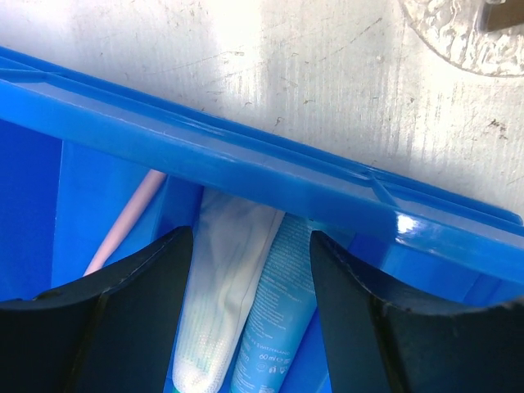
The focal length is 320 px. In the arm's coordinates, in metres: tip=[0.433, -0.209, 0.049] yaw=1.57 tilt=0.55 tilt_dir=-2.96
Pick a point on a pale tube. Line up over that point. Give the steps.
Pale tube: at (217, 302)
Going straight down, the gripper lands at: (254, 223)
Offset right in the image ≈ -0.019 m
Offset up in the image ≈ -0.046 m
Image right, in the arm's axes = (cos(yaw), sin(yaw)) = (cos(1.57), sin(1.57)) = (0.001, 1.000)
Image up, in the arm's axes = (-sin(yaw), cos(yaw)) = (-1.000, 0.001)
Move = offset right × image right + offset up × image up = -0.019 × (0.001, 1.000) + (-0.046) × (-1.000, 0.001) = (0.046, -0.019) m
Goal = tip + move = (0.433, -0.209) + (0.046, -0.019) = (0.479, -0.228) m
Distance to move = √(0.046² + (-0.019)²) = 0.050 m
Lined up to begin with (within 0.02 m)? 0.050 ≥ 0.02, so no
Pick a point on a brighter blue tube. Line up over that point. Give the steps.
Brighter blue tube: at (274, 311)
Going straight down, the gripper lands at: (254, 223)
Offset right in the image ≈ 0.012 m
Offset up in the image ≈ -0.047 m
Image right, in the arm's axes = (cos(yaw), sin(yaw)) = (cos(1.57), sin(1.57)) = (0.001, 1.000)
Image up, in the arm's axes = (-sin(yaw), cos(yaw)) = (-1.000, 0.001)
Move = offset right × image right + offset up × image up = 0.012 × (0.001, 1.000) + (-0.047) × (-1.000, 0.001) = (0.047, 0.012) m
Goal = tip + move = (0.433, -0.209) + (0.047, 0.012) = (0.480, -0.197) m
Distance to move = √(0.047² + 0.012²) = 0.049 m
Lined up to begin with (within 0.02 m)? 0.049 ≥ 0.02, so no
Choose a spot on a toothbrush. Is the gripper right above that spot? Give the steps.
Toothbrush: at (124, 225)
Going straight down, the gripper lands at: (254, 223)
Offset right in the image ≈ -0.076 m
Offset up in the image ≈ -0.010 m
Image right, in the arm's axes = (cos(yaw), sin(yaw)) = (cos(1.57), sin(1.57)) = (0.001, 1.000)
Image up, in the arm's axes = (-sin(yaw), cos(yaw)) = (-1.000, 0.001)
Move = offset right × image right + offset up × image up = -0.076 × (0.001, 1.000) + (-0.010) × (-1.000, 0.001) = (0.010, -0.076) m
Goal = tip + move = (0.433, -0.209) + (0.010, -0.076) = (0.443, -0.285) m
Distance to move = √(0.010² + (-0.076)²) = 0.077 m
Lined up (within 0.02 m)? 0.077 ≥ 0.02, so no
